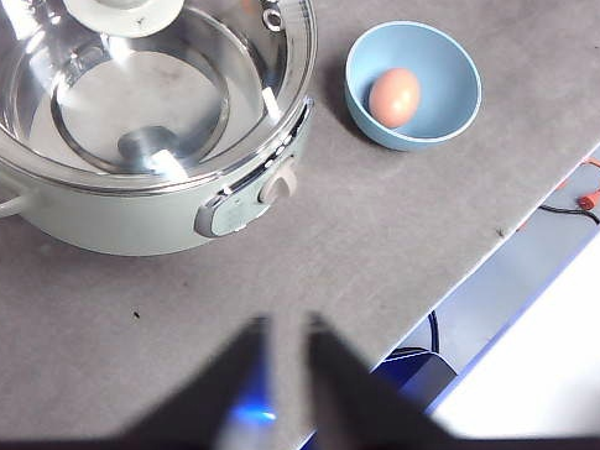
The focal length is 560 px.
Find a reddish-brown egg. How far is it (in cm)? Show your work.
Position in the image: (395, 95)
Opposite edges: (369, 98), (420, 98)
Apparent size = 420 - 369 = 51 px
Physical size ≈ 4.6 cm
Distance from the camera = focal length · physical size / apparent size = 560 · 4.6 / 51 = 50.5 cm
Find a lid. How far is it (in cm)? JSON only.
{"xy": [5, 32], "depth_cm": 37.9}
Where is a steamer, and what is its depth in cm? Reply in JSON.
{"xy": [130, 218], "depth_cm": 34.8}
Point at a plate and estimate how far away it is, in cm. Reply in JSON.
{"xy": [444, 56], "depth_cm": 50.2}
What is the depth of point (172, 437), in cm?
7.6
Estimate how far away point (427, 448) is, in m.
0.056
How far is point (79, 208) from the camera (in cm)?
33.9
